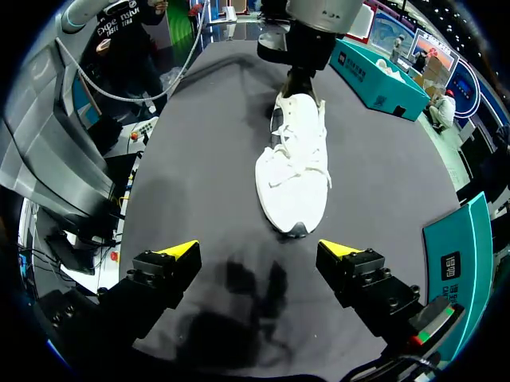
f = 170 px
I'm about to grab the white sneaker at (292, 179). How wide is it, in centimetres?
10.9
